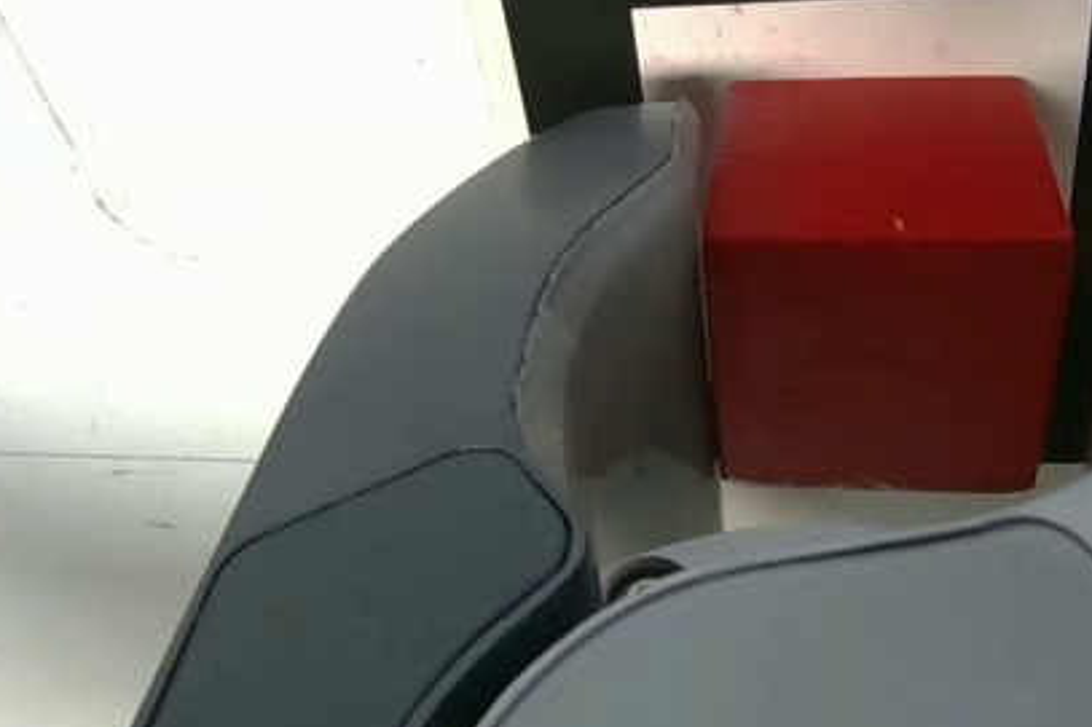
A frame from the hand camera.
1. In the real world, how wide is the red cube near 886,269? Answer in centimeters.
About 4.0 cm.
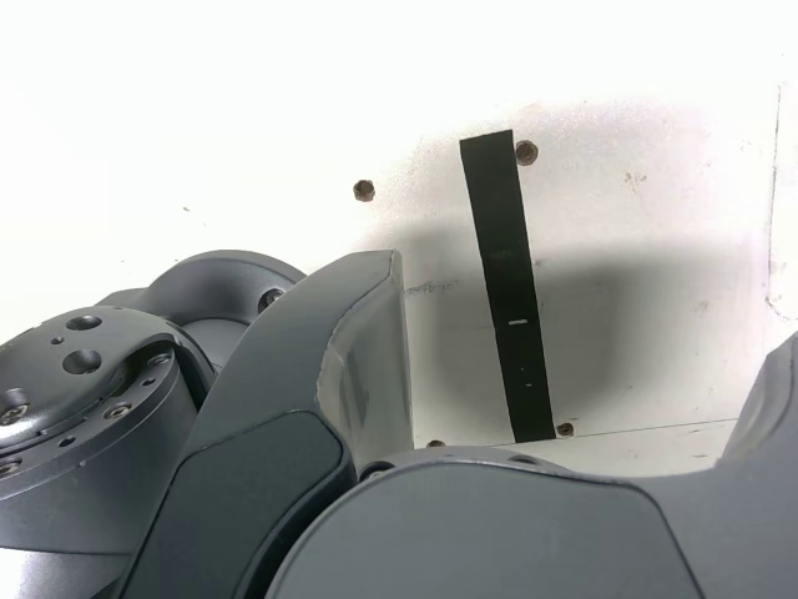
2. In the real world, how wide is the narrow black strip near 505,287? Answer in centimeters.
About 2.0 cm.
